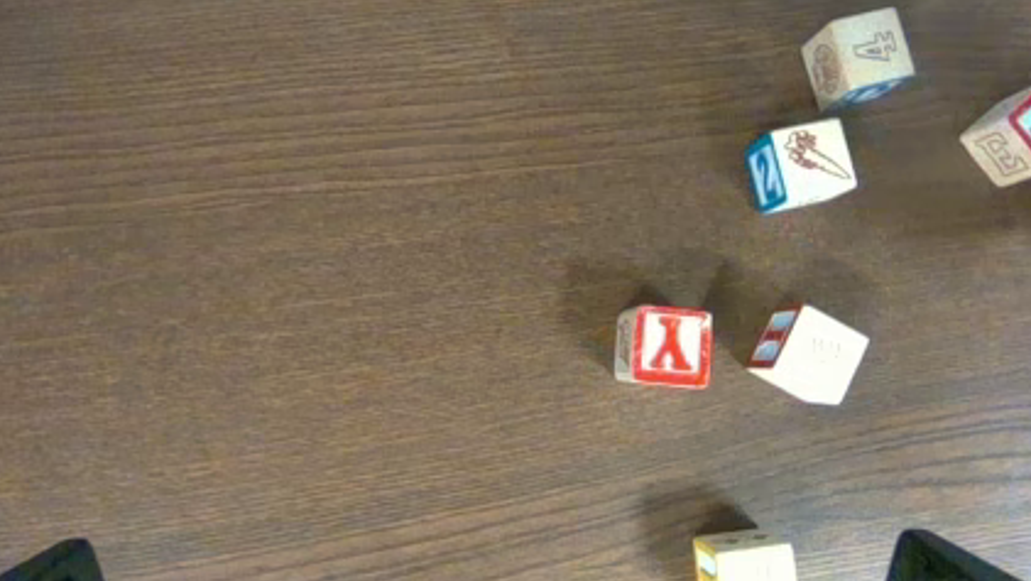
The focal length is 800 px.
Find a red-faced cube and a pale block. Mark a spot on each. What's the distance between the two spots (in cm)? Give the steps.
Red-faced cube: pixel (664, 334), depth ≈ 31.2 cm
Pale block: pixel (748, 577), depth ≈ 30.5 cm
Offset in the image plane ≈ 9.8 cm
Depth offset = 31.2 - 30.5 = 0.7 cm
Distance = sqrt(offset in the image plane^2 + depth offset^2) = sqrt(9.8^2 + 0.7^2) = 9.8 cm
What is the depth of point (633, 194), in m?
0.348
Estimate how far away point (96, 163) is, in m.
0.333
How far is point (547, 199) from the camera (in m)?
0.345
